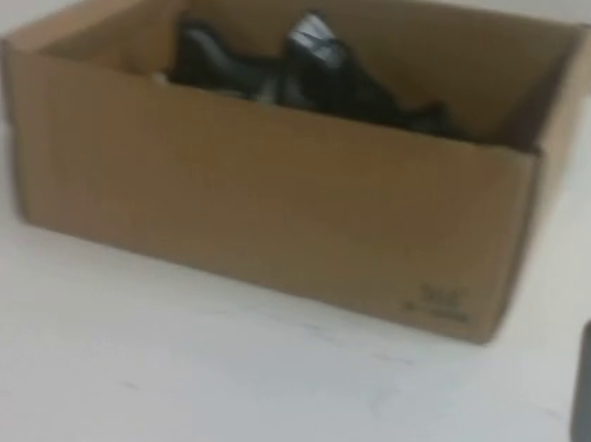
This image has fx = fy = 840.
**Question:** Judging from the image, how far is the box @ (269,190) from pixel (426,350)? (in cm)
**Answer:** 12.1cm.

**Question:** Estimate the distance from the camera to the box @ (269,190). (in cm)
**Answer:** 45.5cm.

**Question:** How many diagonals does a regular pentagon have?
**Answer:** A regular pentagon has five diagonals.

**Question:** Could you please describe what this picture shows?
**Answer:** An open brown cardboard box holding dark, shiny items rests on a white surface.

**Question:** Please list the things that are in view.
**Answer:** Cardboard box, dark shiny items, white surface

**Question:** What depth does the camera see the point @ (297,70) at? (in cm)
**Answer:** 55.8cm.

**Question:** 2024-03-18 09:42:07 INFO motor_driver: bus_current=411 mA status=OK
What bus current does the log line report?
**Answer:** 411 mA

